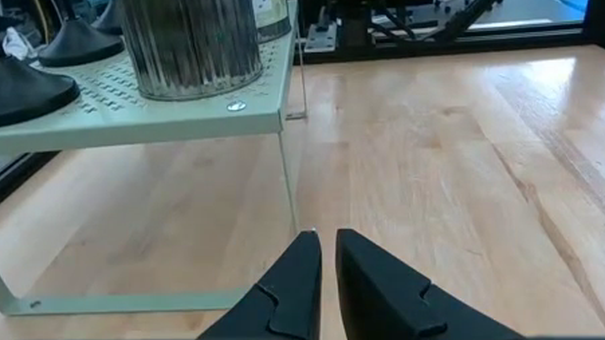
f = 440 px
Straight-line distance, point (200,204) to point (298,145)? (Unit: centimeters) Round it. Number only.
13
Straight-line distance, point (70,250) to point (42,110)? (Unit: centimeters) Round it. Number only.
17
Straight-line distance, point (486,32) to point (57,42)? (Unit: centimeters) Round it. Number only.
65
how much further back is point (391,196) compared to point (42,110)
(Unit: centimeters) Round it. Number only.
14
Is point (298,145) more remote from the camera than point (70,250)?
yes
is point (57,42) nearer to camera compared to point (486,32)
yes
